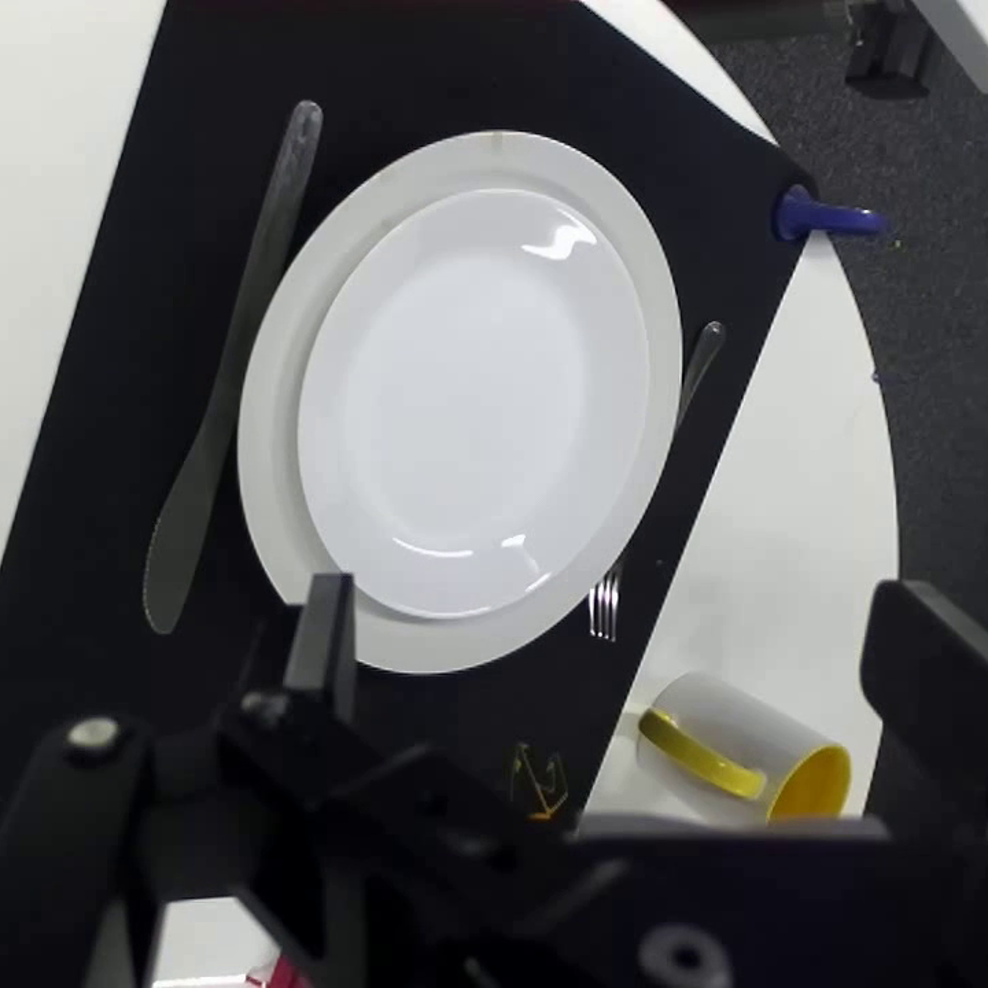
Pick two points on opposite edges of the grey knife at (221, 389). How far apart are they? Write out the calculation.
Physical size ≈ 21.3 cm
Opposite edges: (152, 625), (306, 100)
Apparent size = √((306 − 152)² + (625 − 100)²) = 547 px
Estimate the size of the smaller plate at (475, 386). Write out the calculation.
Physical size ≈ 18.7 cm
Opposite edges: (393, 607), (554, 199)
Apparent size = √((554 − 393)² + (607 − 199)²) = 439 px
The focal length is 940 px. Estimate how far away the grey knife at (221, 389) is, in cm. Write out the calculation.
Distance from the camera = focal length × physical size / apparent size = 940 × 21.3 / 547 = 36.6 cm
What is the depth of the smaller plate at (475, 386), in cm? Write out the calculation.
Distance from the camera = focal length × physical size / apparent size = 940 × 18.7 / 439 = 40.0 cm
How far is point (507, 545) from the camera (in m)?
0.45
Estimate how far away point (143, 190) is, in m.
0.33
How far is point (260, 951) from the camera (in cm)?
46.9
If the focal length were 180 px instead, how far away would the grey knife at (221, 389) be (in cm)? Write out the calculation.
Distance from the camera = focal length × physical size / apparent size = 180 × 21.3 / 547 = 7.0 cm
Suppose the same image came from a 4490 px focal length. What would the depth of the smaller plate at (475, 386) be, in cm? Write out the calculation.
Distance from the camera = focal length × physical size / apparent size = 4490 × 18.7 / 439 = 191.3 cm
